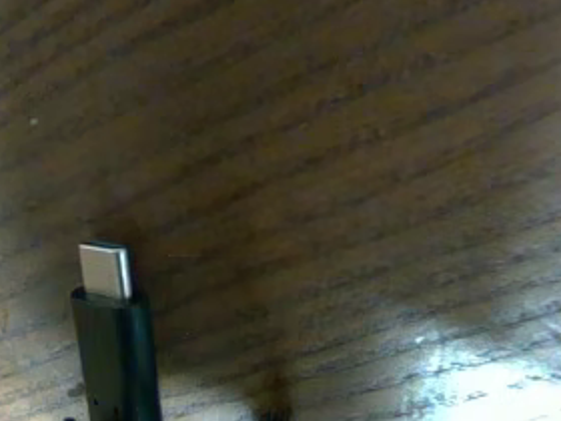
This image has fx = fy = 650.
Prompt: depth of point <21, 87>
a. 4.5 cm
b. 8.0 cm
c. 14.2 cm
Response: b

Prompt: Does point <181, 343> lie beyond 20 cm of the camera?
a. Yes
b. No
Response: b

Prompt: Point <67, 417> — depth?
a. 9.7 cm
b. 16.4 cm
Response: a

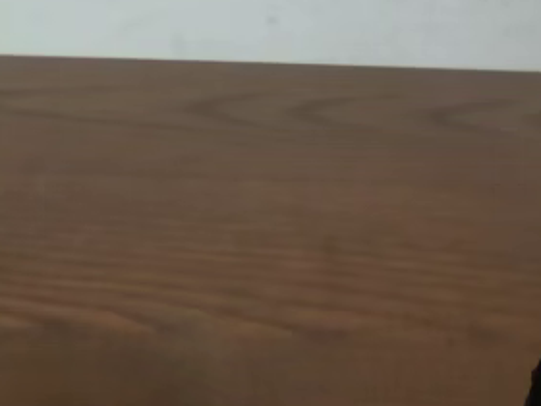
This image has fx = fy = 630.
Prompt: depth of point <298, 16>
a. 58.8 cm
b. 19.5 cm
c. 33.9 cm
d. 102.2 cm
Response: a

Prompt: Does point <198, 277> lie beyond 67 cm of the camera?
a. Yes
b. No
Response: b

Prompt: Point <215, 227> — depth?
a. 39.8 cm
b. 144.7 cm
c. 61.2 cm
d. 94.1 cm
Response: a

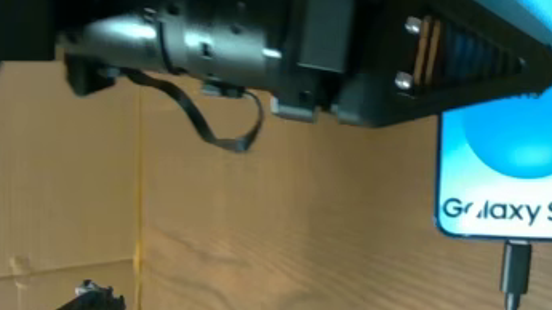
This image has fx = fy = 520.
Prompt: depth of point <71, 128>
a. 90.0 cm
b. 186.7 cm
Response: a

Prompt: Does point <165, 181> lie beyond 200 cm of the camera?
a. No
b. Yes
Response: a

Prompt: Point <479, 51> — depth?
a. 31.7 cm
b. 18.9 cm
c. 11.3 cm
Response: b

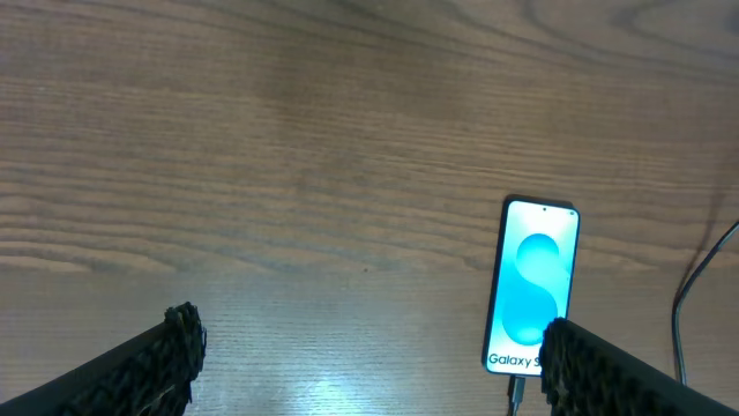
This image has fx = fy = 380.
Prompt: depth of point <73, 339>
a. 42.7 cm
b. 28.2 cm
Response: b

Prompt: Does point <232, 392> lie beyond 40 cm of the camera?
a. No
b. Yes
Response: a

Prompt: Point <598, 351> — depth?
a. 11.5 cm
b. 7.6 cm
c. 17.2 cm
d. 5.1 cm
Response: b

